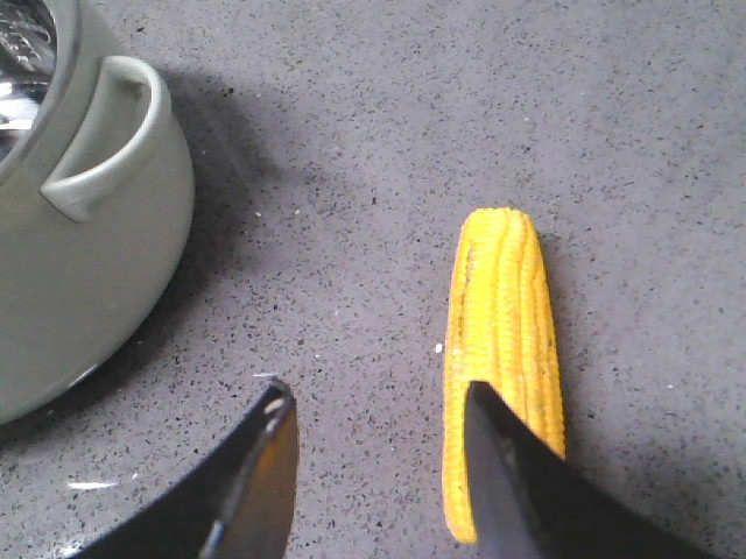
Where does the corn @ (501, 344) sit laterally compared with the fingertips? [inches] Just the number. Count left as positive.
-2.1
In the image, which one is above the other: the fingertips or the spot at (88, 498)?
the fingertips
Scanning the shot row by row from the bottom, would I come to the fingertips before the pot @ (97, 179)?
yep
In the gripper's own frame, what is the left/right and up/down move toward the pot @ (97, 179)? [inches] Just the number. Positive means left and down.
(+4.2, -1.0)
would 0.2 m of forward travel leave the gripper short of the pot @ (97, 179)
nope
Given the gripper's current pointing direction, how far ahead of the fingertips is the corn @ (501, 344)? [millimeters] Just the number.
117
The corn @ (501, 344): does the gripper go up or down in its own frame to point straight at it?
down
